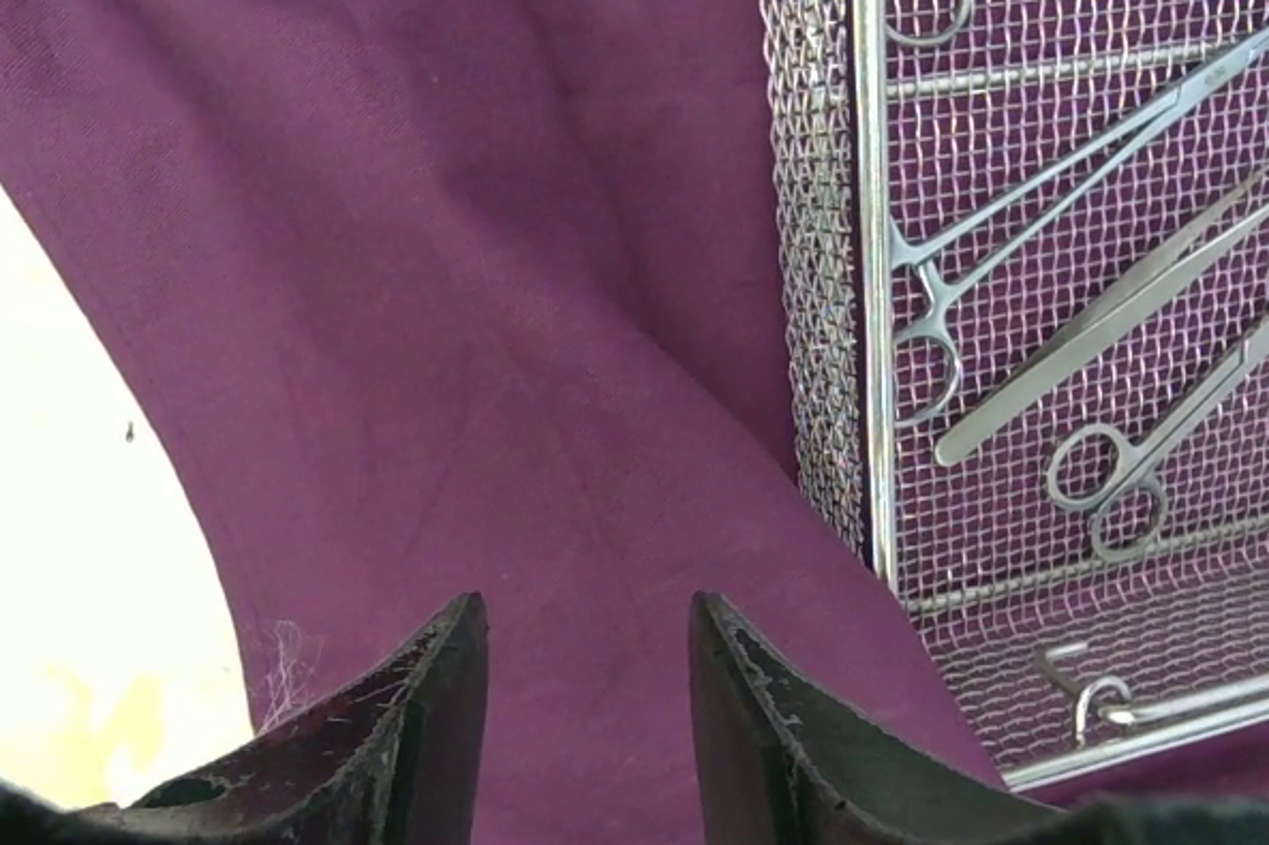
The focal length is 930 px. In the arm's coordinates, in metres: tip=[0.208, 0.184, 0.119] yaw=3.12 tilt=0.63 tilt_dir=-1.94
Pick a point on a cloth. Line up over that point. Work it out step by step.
Cloth: at (388, 178)
Spot straight below the gripper: (522, 495)
Gap right in the picture ≈ -0.025 m
Gap up in the picture ≈ 0.068 m
Picture right, in the arm's axes = (cos(yaw), sin(yaw)) = (cos(3.12), sin(3.12)) = (-1.000, 0.022)
Picture up, in the arm's axes = (-sin(yaw), cos(yaw)) = (-0.022, -1.000)
Move = gap right × picture right + gap up × picture up = -0.025 × (-1.000, 0.022) + 0.068 × (-0.022, -1.000) = (0.024, -0.069) m
Goal = tip + move = (0.208, 0.184) + (0.024, -0.069) = (0.232, 0.115) m
Length of the move = √(0.024² + (-0.069)²) = 0.073 m
Lined up before the move (within 0.02 m)? 0.073 ≥ 0.02, so no
